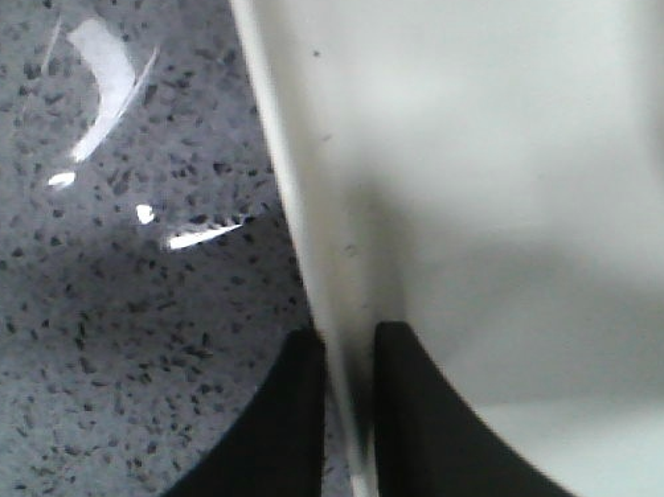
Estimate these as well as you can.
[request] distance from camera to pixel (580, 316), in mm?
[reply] 125 mm
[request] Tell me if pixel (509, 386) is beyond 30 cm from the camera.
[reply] no
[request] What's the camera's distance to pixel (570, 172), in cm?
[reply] 11.6 cm
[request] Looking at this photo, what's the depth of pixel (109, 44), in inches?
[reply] 4.4 in
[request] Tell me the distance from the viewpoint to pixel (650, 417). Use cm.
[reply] 13.0 cm
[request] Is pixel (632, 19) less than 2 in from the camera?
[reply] no
